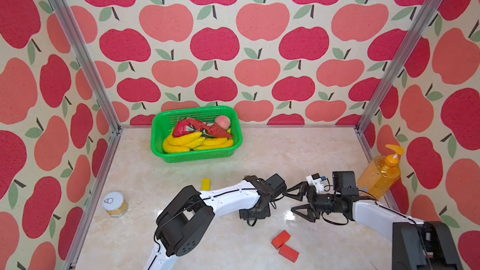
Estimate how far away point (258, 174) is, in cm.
106.3
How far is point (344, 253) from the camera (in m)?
0.87
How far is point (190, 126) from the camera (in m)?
1.10
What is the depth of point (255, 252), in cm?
86.5
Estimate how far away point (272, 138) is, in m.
1.19
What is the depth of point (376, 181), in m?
0.88
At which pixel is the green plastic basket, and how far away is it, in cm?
(164, 120), 115.3 cm
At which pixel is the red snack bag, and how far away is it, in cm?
(190, 126), 109.9 cm
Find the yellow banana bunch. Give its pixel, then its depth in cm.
(188, 142), 106.4 cm
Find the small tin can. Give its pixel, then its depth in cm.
(114, 203), 91.8 cm
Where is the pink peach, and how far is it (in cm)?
(224, 121), 115.6 cm
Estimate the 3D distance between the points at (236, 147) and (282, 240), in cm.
39.4
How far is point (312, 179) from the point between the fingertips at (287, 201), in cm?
11.6
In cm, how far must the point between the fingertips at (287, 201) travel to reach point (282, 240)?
13.1
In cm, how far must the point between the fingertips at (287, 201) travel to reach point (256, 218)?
14.1
